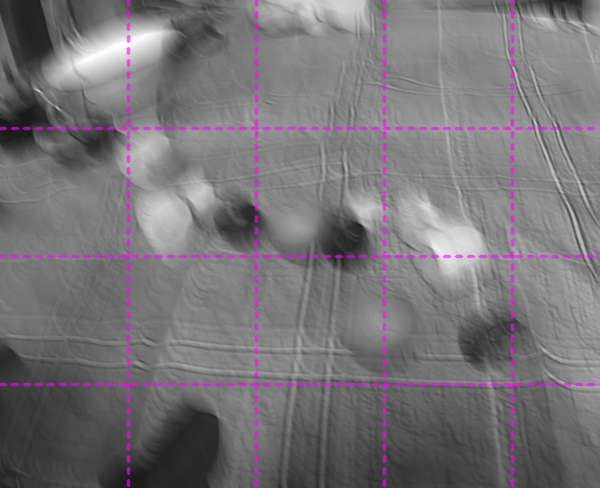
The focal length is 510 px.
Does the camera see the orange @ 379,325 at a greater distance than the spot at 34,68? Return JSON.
{"result": false}

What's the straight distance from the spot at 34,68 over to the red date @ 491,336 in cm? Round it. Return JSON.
{"result_cm": 161}

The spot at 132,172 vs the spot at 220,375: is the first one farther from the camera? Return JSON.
{"result": true}

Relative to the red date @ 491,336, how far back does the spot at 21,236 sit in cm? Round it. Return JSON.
{"result_cm": 15}

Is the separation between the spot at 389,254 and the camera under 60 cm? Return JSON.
{"result": true}

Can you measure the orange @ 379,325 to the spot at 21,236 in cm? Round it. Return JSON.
{"result_cm": 30}

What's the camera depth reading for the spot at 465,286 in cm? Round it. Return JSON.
{"result_cm": 25}

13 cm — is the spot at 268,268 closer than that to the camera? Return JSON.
{"result": false}

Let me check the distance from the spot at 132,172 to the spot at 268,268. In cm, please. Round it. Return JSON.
{"result_cm": 16}

